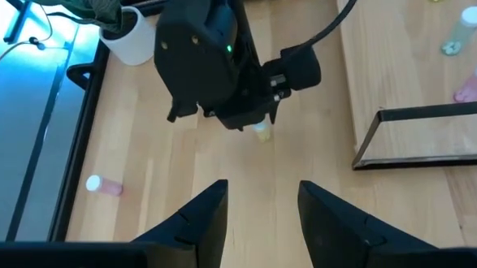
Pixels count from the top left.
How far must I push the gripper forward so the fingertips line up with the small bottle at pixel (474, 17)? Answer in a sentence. The approach depth from the fingertips to the small bottle at pixel (474, 17) is about 0.257m.
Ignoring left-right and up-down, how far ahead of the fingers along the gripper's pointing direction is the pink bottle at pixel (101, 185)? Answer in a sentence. Measured along the approach axis, the fingertips are short of the pink bottle at pixel (101, 185) by 0.286m.
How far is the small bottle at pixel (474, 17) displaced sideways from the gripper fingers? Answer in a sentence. Lining my fingers up with the small bottle at pixel (474, 17) takes a sideways move of 0.273m right.
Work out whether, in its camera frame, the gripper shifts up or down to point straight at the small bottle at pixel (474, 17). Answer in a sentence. Going by the hand-eye camera, the hand must shift toward the small bottle at pixel (474, 17) up.
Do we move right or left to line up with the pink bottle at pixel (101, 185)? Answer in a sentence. To center on the pink bottle at pixel (101, 185), the arm must translate left.
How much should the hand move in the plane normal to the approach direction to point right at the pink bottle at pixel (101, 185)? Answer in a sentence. The alignment correction needed for the pink bottle at pixel (101, 185) in the gripper's own frame is 0.239m left and 0.148m down.
